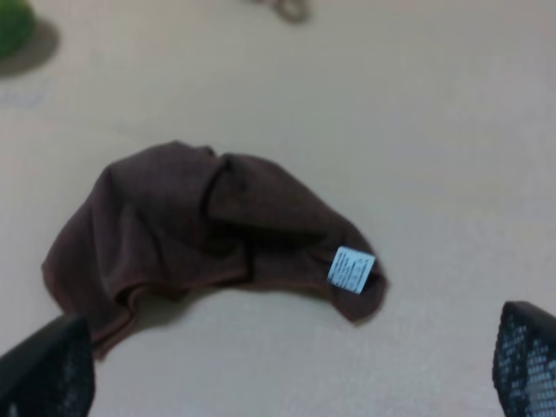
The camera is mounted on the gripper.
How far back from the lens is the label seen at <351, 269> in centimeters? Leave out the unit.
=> 35.4
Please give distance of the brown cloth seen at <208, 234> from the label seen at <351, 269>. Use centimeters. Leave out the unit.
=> 9.8
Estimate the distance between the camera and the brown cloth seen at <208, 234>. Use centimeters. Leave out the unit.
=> 35.0
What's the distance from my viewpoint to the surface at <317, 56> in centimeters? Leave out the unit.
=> 43.4
